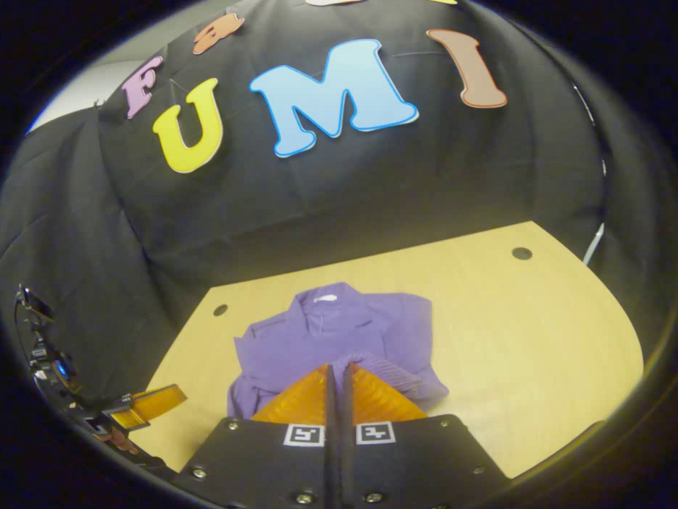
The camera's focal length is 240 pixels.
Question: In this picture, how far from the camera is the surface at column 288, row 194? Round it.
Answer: around 0.56 m

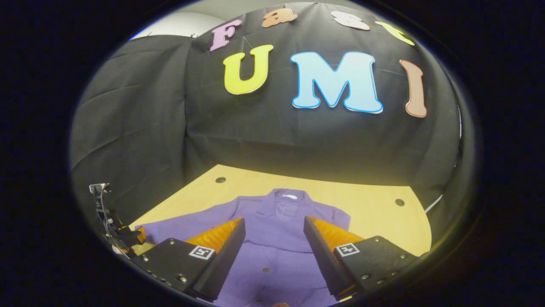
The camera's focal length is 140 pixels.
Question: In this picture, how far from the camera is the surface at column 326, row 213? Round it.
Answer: around 0.38 m

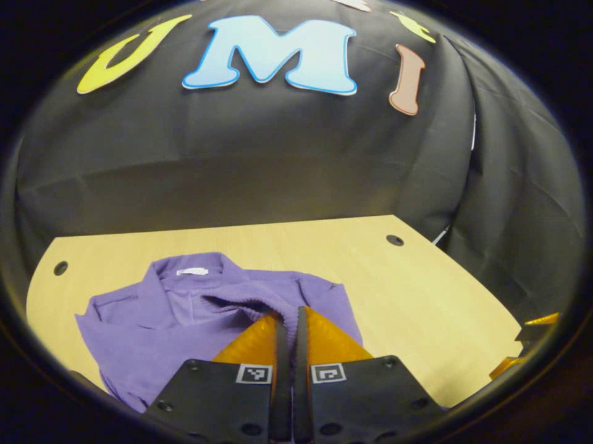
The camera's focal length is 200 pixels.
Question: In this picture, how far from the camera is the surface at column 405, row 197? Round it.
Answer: around 0.62 m

